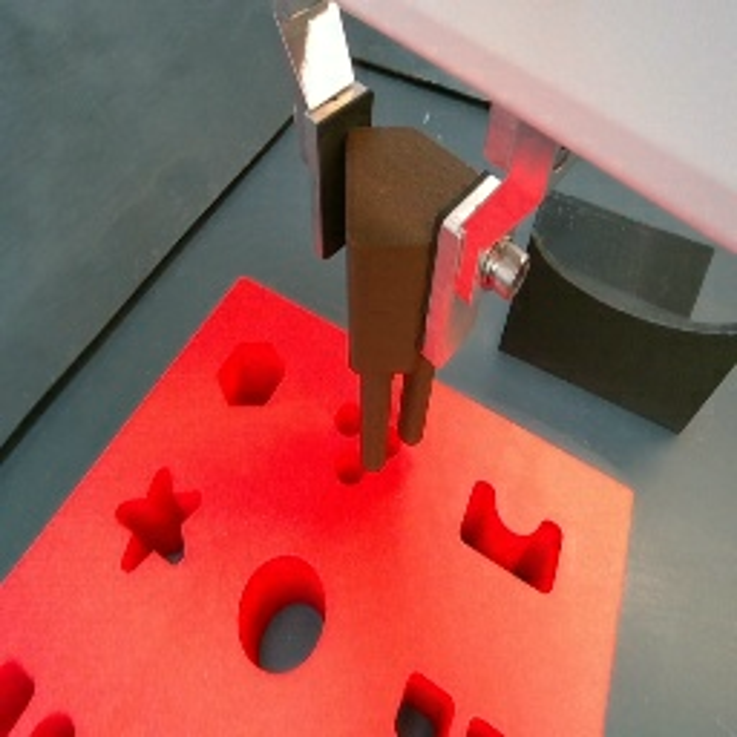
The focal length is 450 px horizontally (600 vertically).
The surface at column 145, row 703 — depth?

0.165 metres

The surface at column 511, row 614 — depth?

0.181 metres

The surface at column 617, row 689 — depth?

0.214 metres

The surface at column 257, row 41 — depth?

0.422 metres

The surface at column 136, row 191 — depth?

0.335 metres

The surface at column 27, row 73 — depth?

0.289 metres

